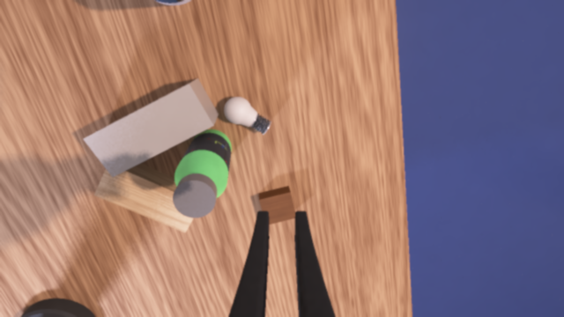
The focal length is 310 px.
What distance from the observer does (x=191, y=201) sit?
0.727 ft

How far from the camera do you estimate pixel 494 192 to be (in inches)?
51.52

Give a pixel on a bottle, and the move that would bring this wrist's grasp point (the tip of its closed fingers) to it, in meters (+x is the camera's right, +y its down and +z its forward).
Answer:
[202,173], offset (-0.060, -0.016, 0.104)

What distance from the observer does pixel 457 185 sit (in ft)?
4.188

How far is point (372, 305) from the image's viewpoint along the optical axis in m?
0.437

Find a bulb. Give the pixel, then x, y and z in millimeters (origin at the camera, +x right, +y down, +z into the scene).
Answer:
[245, 114], at (-36, -43, 303)

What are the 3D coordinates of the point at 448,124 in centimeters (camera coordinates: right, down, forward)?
(63.6, -12.9, 118.1)

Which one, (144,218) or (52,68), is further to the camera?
(144,218)

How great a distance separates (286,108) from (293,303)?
0.265m

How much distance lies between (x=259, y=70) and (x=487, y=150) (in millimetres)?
1251

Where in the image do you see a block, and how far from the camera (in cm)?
(153, 128), 27.0 cm

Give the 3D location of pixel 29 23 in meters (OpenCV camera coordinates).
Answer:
(-0.227, -0.121, 0.279)

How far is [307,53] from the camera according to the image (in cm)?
31.4

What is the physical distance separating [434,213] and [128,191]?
1296 millimetres

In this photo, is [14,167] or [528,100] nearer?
[14,167]

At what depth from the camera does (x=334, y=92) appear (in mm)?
330

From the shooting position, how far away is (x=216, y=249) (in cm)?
37.8

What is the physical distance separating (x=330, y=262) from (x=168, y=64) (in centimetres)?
30.3

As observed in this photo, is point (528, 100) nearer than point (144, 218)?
No

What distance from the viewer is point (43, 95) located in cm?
30.0
